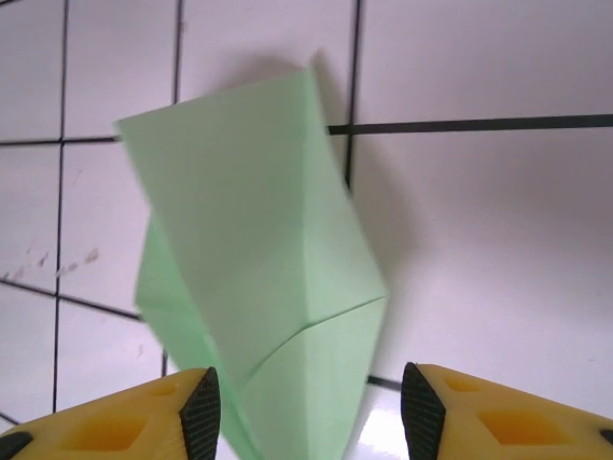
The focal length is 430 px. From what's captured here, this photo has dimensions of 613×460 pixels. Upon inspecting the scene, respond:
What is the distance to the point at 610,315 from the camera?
133 mm

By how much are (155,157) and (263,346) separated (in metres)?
0.083

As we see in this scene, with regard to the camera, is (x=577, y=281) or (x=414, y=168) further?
(x=414, y=168)

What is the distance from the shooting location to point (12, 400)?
0.302 meters

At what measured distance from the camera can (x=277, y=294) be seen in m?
0.175

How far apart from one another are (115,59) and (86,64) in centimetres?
2.7

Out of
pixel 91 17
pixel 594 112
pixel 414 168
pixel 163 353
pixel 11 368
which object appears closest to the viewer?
pixel 594 112

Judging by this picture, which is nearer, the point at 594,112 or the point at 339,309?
the point at 594,112

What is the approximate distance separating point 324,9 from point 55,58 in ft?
0.635

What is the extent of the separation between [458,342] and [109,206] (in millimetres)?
201

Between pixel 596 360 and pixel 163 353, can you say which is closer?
pixel 596 360

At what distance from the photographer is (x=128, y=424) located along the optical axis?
2.73 inches

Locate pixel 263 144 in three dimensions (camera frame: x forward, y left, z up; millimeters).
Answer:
(170, 17, 34)

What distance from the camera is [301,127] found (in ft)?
0.593

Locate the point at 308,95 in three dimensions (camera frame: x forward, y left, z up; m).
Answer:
(0.181, -0.001, 0.057)

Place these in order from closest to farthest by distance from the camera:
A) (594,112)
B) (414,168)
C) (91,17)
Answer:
(594,112) < (414,168) < (91,17)

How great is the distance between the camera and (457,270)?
0.507ft

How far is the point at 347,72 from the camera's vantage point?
0.569ft

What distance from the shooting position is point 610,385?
13.3 cm

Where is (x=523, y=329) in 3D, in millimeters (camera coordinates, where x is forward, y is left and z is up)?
(145, -74, -34)

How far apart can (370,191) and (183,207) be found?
0.072 metres

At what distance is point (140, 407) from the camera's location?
72mm

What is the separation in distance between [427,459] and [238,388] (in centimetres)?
9.8
